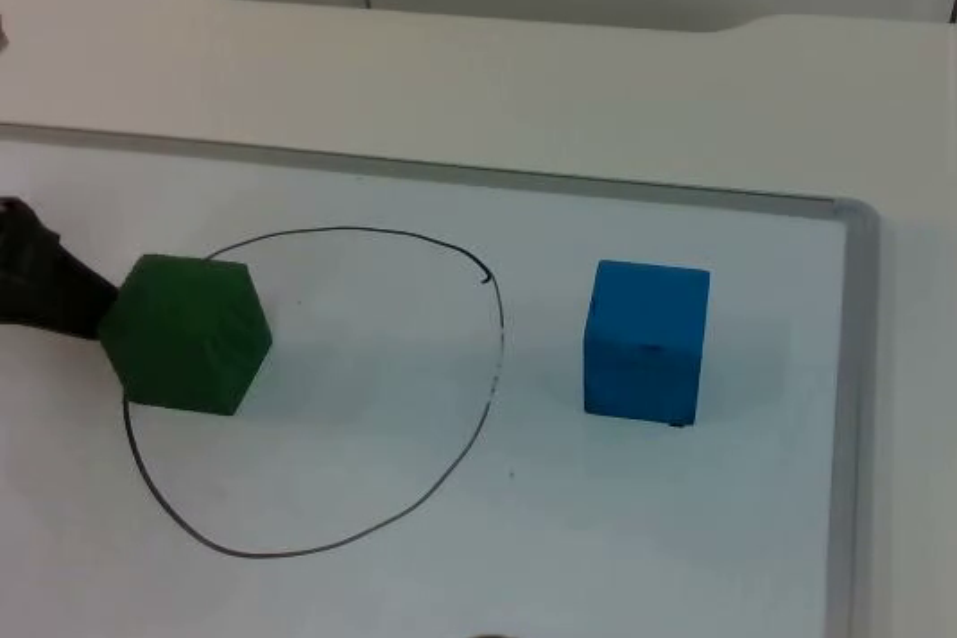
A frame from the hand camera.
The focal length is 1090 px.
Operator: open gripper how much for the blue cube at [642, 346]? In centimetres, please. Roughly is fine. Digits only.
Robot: 5
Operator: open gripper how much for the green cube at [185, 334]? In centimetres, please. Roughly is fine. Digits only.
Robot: 7
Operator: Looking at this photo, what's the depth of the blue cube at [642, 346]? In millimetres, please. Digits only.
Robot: 438
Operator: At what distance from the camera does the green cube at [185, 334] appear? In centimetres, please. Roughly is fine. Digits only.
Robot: 45
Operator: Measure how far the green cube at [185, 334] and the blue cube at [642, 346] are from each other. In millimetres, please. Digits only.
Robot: 188
